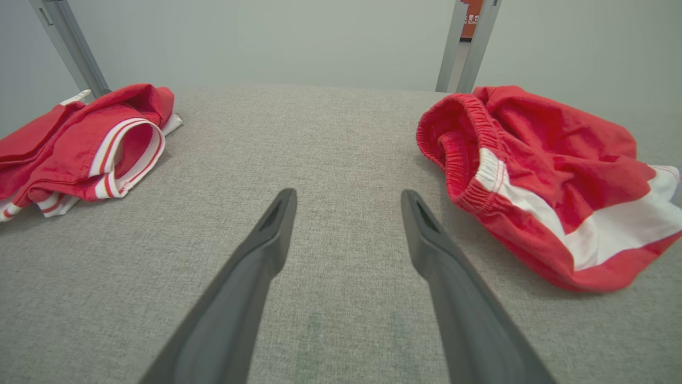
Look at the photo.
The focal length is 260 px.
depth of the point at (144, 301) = 158 mm.
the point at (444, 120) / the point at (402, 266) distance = 126 mm.
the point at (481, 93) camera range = 231 mm.
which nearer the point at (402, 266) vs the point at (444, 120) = The point at (402, 266).
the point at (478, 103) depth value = 181 mm.
